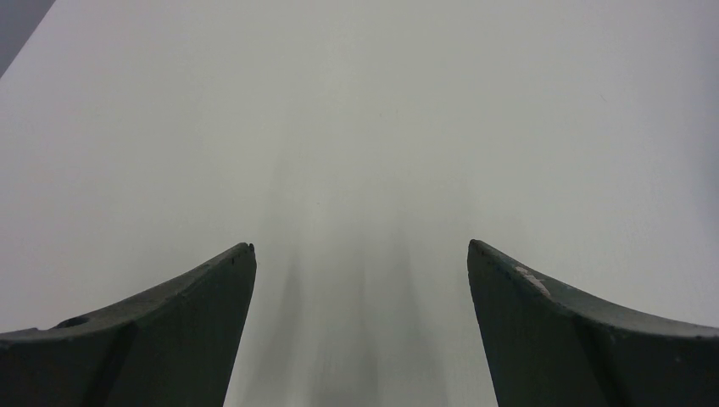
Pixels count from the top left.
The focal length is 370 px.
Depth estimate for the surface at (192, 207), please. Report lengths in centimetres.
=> 22 cm
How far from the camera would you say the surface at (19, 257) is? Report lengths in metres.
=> 0.20 m
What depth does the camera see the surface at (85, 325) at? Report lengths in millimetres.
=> 71 mm
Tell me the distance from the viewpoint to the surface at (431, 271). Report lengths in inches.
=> 8 in
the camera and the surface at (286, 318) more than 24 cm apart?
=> No
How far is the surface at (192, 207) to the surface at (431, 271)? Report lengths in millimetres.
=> 144 mm
